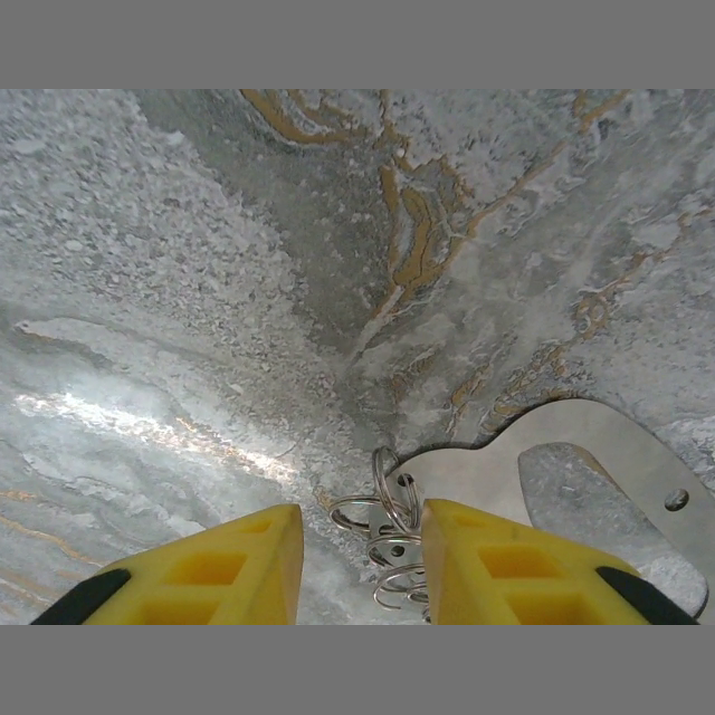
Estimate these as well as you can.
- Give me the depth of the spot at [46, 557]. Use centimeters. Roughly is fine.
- The spot at [46, 557] sits 12 centimetres from the camera.
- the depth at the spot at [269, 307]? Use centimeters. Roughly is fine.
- The spot at [269, 307] has a depth from the camera of 11 centimetres.
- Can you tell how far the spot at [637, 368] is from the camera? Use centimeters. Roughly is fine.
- The camera sees the spot at [637, 368] at a depth of 12 centimetres.
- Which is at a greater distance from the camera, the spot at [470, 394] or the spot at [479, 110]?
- Comparing how far the spot at [470, 394] and the spot at [479, 110] are from the camera, the farther is the spot at [470, 394].
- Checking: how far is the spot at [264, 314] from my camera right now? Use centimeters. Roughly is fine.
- The z-distance from the camera to the spot at [264, 314] is 11 centimetres.
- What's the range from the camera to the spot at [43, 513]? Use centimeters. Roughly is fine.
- The spot at [43, 513] sits 12 centimetres from the camera.
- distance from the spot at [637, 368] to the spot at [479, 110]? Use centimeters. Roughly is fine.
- The direct distance between the spot at [637, 368] and the spot at [479, 110] works out to 8 centimetres.
